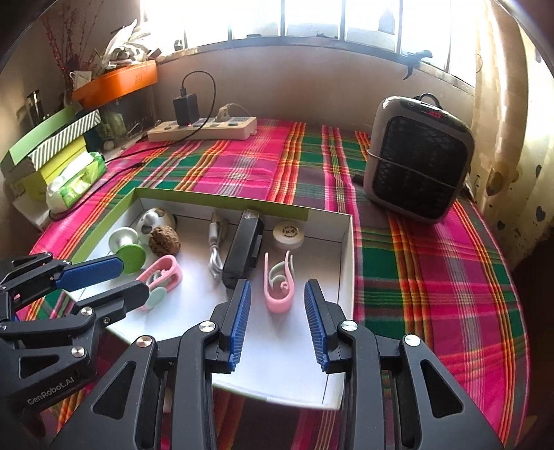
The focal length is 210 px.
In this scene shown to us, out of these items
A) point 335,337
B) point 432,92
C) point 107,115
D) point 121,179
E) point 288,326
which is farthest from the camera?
point 107,115

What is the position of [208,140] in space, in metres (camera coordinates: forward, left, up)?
(0.376, 0.129, 0.177)

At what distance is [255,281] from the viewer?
16.8cm

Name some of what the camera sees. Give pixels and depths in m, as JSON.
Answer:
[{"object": "grey space heater", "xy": [420, 159], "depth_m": 0.168}, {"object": "black case", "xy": [242, 252], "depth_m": 0.155}, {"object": "beige power strip", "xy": [204, 129], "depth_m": 0.369}]

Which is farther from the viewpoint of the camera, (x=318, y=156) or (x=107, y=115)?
(x=107, y=115)

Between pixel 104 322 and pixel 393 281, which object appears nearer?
pixel 104 322

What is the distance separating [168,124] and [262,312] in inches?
18.70

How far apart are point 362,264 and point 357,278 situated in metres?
0.016

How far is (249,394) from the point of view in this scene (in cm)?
8.2

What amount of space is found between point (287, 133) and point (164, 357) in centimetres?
41.5

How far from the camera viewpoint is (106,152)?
414 millimetres

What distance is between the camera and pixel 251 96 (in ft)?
1.514

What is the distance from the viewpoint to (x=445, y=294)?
15.1 cm

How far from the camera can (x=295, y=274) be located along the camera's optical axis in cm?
17.3

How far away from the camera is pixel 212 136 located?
37.5 centimetres

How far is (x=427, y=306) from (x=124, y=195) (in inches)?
15.62

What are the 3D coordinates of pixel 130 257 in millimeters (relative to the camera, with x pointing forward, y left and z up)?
(156, 127, -22)

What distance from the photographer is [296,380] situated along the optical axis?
0.374 ft
